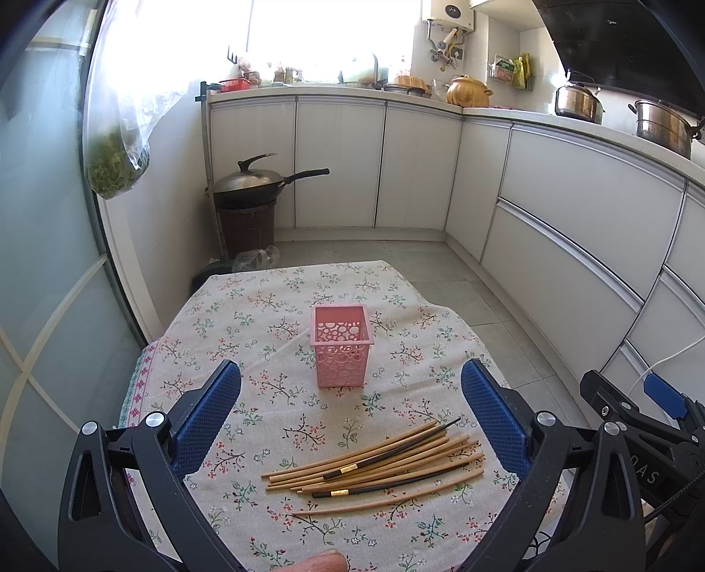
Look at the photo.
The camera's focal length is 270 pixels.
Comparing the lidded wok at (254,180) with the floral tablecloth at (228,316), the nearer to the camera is the floral tablecloth.
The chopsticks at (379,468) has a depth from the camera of 276 mm.
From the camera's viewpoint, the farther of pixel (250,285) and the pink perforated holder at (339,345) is pixel (250,285).
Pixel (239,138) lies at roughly 1019 mm from the camera.
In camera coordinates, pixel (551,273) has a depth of 716 mm.
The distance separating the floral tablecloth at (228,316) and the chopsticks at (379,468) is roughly 382 mm.
